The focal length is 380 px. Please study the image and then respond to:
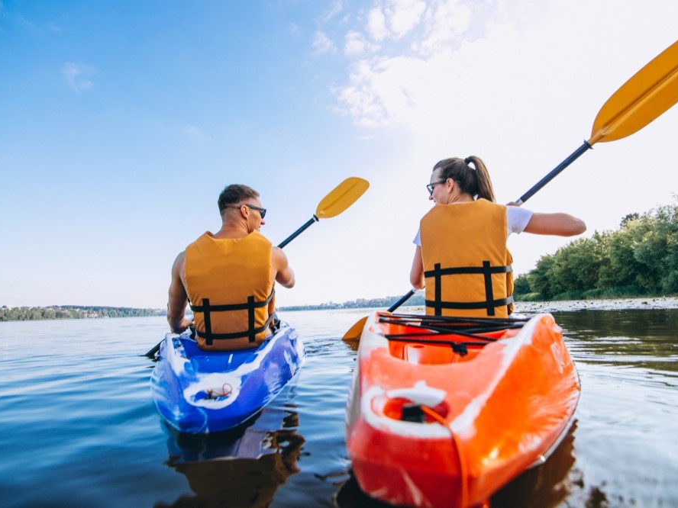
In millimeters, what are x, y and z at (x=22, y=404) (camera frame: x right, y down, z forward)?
(-3353, 1596, 4000)

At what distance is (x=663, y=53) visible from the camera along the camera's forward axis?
4.29m

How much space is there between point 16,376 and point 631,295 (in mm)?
34672

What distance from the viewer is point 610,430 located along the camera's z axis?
2.27 m

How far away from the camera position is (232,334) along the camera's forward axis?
10.6 ft

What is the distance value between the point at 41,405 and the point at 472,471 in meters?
4.58

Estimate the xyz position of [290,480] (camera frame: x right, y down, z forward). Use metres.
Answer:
(-0.24, 1.13, 1.86)

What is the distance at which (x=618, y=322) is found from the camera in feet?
29.9

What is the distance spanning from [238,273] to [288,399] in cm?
129

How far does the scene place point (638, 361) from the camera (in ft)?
13.8

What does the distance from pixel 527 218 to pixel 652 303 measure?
18583mm

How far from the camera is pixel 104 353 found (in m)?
8.59

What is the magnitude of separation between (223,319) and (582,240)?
44.7 m

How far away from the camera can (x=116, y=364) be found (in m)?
6.58

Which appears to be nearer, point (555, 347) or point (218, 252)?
point (555, 347)

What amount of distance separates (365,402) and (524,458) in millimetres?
603

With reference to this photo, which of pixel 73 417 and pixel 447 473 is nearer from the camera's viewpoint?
pixel 447 473

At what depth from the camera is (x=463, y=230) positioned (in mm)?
2678

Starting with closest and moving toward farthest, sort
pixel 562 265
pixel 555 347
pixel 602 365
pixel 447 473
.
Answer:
1. pixel 447 473
2. pixel 555 347
3. pixel 602 365
4. pixel 562 265

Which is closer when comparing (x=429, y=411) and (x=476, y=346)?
(x=429, y=411)

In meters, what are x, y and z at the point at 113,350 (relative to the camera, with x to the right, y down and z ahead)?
(-5.52, 2.36, 9.22)

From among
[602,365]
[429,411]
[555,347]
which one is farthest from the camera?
[602,365]

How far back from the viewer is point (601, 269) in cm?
3346
